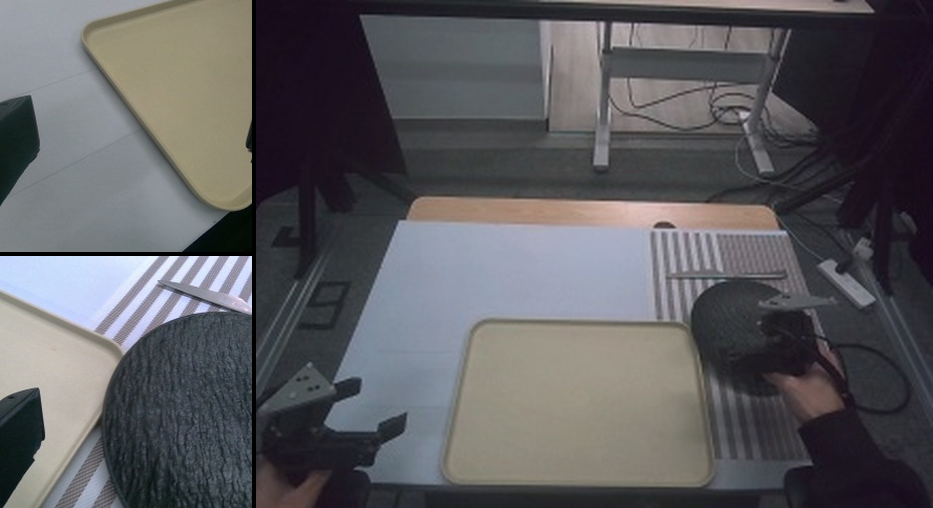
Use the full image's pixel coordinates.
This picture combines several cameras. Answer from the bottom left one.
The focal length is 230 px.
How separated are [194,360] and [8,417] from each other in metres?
0.163

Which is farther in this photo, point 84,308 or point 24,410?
point 84,308

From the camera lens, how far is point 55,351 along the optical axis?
8.86 inches

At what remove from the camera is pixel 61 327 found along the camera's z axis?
23.6 centimetres

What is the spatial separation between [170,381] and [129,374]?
0.114 feet

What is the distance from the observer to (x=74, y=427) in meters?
0.187

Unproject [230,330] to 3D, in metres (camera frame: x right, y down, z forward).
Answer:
(0.097, -0.048, 0.208)

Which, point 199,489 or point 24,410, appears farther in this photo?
point 199,489

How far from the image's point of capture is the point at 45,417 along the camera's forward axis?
0.192 m

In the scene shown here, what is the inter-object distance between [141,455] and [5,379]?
142mm

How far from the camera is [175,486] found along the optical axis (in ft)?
0.497

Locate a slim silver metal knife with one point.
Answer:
(247, 308)

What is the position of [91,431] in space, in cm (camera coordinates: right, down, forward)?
(-2.7, 4.0, 18.5)

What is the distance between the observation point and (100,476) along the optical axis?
16.8 cm

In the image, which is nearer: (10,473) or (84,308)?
(10,473)

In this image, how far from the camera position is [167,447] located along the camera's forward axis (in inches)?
6.49

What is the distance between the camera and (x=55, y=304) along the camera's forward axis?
25.8cm

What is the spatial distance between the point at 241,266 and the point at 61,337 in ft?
0.777
